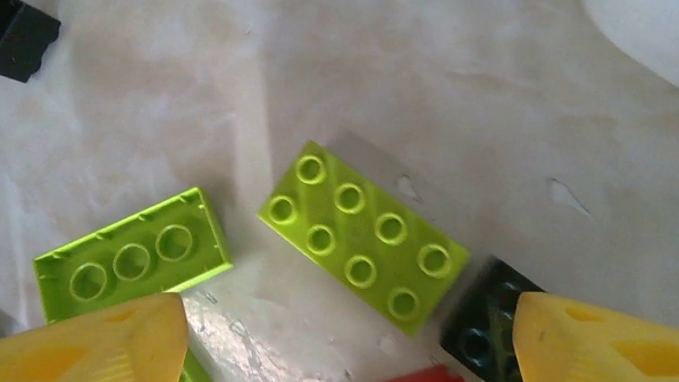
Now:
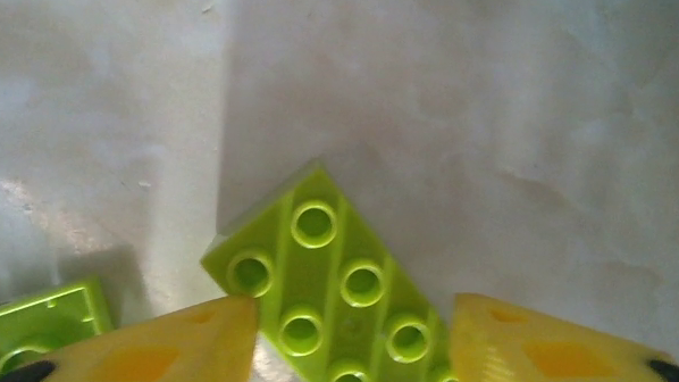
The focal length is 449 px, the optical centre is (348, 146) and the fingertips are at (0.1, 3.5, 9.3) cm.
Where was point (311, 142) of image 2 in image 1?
[316, 87]
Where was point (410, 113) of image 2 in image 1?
[375, 53]
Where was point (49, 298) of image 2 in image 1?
[182, 197]
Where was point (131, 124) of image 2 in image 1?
[218, 105]
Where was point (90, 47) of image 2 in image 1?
[193, 70]
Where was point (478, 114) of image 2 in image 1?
[422, 40]
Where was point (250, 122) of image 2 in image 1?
[280, 85]
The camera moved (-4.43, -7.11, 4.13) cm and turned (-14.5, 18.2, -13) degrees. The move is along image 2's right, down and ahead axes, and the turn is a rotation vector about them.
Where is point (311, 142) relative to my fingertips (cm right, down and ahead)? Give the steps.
Same point in image 1: (316, 87)
Lens distortion: small
Corrected for the turn = (316, 87) rotated by (14.5, -18.2, 13) degrees = (188, -69)
Shift in y = -69 − 142 = -211 px
Pixels from centre = -69 − 146 = -215 px
Depth = (focal length × move down − pixels from centre × move ahead) ÷ shift = (449 × (-7.11) − (-215) × 4.13) ÷ (-211) = (-3192.39 − (-887.95)) ÷ (-211) = -2304.44 ÷ (-211) = 10.9 cm
Right of the camera = (x − centre x) × depth ÷ focal length = (311 − 348) × 10.9 ÷ 449 = -0.9 cm
Down from the camera = (y − centre y) × depth ÷ focal length = (142 − 146) × 10.9 ÷ 449 = -0.1 cm
Offset = (right, down, depth) − fingertips = (-0.9, -0.1, 10.9) − (0.1, 3.5, 9.3) = (-1.0, -3.6, 1.6) cm
Between the fingers? no
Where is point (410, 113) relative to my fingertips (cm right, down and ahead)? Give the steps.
Same point in image 1: (375, 53)
Lens distortion: small
Corrected for the turn = (375, 53) rotated by (14.5, -18.2, 13) degrees = (263, -87)
Shift in y = -87 − 113 = -200 px
Pixels from centre = -87 − 146 = -233 px
Depth = (focal length × move down − pixels from centre × move ahead) ÷ shift = (449 × (-7.11) − (-233) × 4.13) ÷ (-200) = (-3192.39 − (-962.29)) ÷ (-200) = -2230.1 ÷ (-200) = 11.2 cm
Right of the camera = (x − centre x) × depth ÷ focal length = (410 − 348) × 11.2 ÷ 449 = 1.5 cm
Down from the camera = (y − centre y) × depth ÷ focal length = (113 − 146) × 11.2 ÷ 449 = -0.8 cm
Offset = (right, down, depth) − fingertips = (1.5, -0.8, 11.2) − (0.1, 3.5, 9.3) = (1.4, -4.3, 1.9) cm
Between the fingers? no
